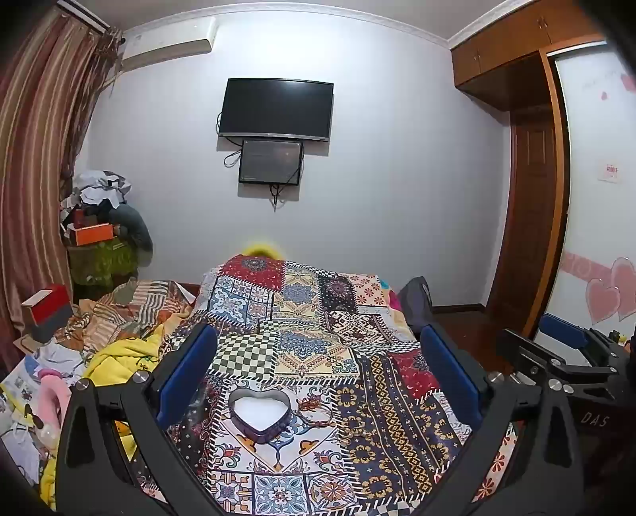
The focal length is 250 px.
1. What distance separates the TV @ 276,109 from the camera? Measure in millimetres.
1346 mm
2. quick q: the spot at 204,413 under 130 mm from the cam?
no
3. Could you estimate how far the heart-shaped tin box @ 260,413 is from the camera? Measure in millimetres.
312 mm
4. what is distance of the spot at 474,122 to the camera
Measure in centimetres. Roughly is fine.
157 cm
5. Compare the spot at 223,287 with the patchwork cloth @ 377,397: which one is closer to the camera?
the patchwork cloth @ 377,397
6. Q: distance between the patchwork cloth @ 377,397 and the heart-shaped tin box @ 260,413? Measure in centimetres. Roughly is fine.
22 cm
